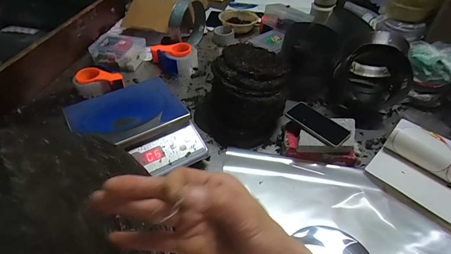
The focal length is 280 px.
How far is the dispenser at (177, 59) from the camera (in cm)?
107.0
